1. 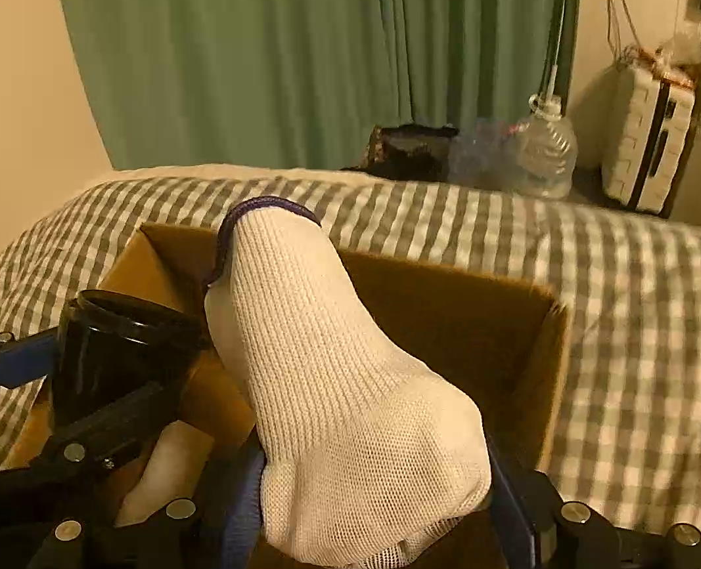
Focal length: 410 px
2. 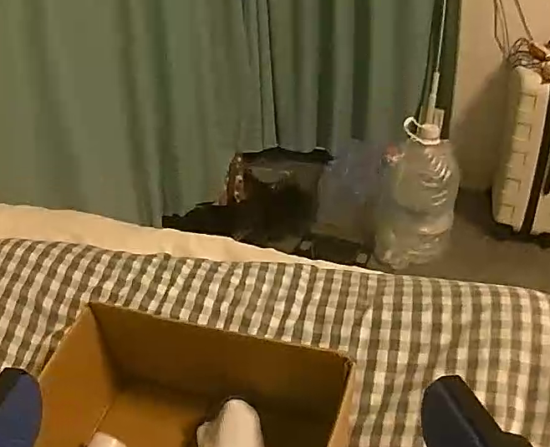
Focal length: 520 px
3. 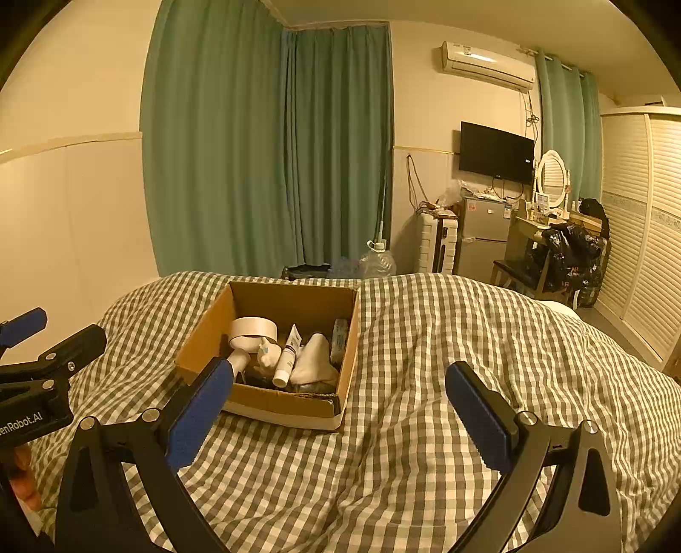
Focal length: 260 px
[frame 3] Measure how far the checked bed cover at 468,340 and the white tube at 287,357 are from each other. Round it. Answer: 11in
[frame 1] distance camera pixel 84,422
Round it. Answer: 4in
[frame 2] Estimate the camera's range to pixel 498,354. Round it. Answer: 16in
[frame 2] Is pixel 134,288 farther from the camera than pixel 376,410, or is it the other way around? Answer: pixel 134,288
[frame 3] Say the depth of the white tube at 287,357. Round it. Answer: 14in
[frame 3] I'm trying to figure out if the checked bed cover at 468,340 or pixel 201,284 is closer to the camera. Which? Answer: the checked bed cover at 468,340
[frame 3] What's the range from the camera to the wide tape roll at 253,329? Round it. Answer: 15in
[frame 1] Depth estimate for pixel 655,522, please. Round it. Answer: 5in
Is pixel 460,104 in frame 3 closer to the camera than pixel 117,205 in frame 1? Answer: no
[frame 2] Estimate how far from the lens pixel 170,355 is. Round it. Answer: 16in
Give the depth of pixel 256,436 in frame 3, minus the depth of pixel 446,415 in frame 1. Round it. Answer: 9in
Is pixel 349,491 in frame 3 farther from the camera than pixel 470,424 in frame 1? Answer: yes
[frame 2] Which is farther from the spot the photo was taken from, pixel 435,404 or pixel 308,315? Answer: pixel 308,315
